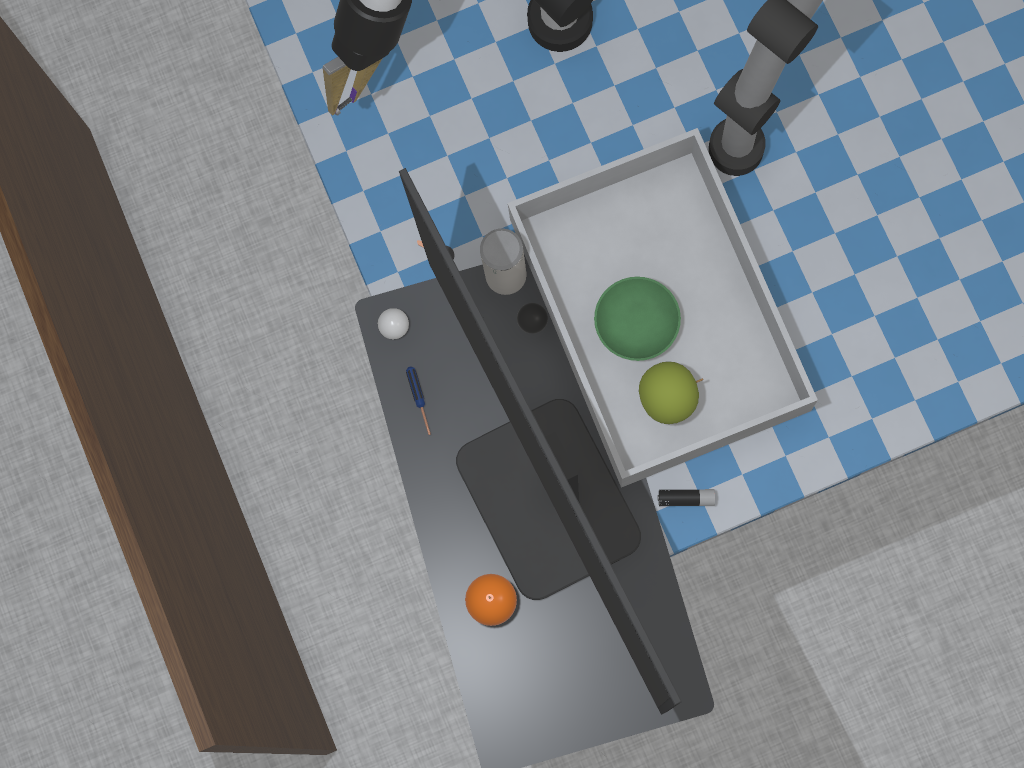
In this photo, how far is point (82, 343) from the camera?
2.406 meters

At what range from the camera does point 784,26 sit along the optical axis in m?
2.126

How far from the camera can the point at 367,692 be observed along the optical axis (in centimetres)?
320.4

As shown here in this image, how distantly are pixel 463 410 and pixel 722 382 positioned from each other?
13.08 inches

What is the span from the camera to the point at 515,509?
2392 millimetres

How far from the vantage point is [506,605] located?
2.327 m

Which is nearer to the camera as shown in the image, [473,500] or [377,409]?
[473,500]

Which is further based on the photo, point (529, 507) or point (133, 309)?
point (133, 309)

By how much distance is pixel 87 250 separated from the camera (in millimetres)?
2778

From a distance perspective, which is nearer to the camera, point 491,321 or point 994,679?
point 491,321

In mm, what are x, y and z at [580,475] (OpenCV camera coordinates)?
(86, 115, 2397)

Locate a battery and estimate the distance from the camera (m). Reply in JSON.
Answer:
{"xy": [686, 497], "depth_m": 2.375}

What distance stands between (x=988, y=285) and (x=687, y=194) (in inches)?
15.84

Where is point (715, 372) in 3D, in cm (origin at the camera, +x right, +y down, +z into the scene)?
(25.9, -1.5, 242.2)

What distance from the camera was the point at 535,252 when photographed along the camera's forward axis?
246.3 cm

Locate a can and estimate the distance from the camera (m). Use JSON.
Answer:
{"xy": [503, 261], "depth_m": 2.327}

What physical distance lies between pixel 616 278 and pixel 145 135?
1.286 m

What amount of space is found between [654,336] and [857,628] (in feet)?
3.213

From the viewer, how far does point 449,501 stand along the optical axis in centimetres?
240.7
